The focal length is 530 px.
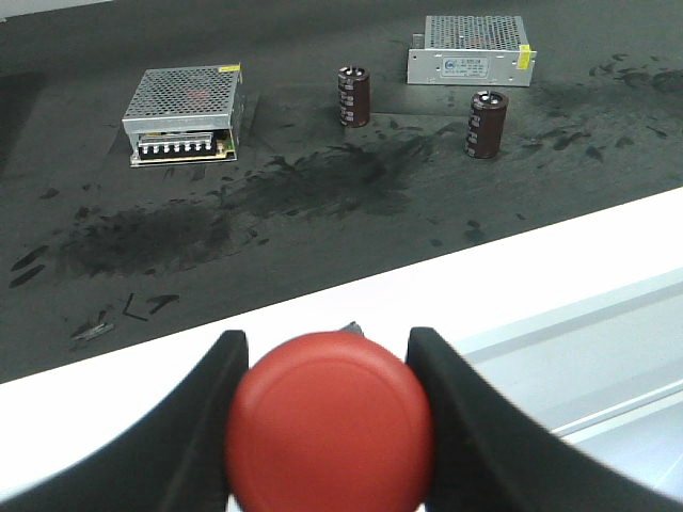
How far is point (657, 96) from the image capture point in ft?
1.744

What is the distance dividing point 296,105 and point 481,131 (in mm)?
205

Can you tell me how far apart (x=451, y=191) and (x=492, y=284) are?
127 mm

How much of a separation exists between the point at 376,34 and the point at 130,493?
701mm

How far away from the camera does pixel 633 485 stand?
64 millimetres

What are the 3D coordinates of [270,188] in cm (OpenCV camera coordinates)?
(-5.1, -3.8, 45.0)

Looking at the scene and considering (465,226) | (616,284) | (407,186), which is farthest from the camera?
(407,186)

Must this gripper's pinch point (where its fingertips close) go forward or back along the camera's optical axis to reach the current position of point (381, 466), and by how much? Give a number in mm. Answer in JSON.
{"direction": "back", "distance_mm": 31}

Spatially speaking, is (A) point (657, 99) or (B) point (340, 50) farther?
(B) point (340, 50)

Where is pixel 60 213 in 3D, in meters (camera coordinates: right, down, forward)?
(-0.223, -0.015, 0.438)

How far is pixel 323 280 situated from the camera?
36.5 centimetres

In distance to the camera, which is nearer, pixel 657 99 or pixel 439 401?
pixel 439 401

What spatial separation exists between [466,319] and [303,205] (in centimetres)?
17.5

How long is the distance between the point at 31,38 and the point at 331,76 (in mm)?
456

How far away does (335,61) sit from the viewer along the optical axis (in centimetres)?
63.9

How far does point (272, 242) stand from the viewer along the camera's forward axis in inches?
15.63

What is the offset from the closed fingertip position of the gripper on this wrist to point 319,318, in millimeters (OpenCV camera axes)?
(-6, 20, 187)

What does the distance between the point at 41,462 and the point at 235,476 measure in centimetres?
23.4

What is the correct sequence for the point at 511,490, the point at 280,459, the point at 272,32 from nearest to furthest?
the point at 511,490
the point at 280,459
the point at 272,32

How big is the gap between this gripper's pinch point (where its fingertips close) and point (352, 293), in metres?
0.201

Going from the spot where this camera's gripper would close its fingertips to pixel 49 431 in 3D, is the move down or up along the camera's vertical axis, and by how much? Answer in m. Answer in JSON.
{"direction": "down", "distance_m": 0.074}

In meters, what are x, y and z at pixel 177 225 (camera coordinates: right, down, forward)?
(-0.121, -0.005, 0.419)

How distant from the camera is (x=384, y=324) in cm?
30.4

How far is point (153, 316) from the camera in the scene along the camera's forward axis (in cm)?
34.9

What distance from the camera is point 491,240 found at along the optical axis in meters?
0.387

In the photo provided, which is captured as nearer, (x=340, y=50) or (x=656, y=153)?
(x=656, y=153)

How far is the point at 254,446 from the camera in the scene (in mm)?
89
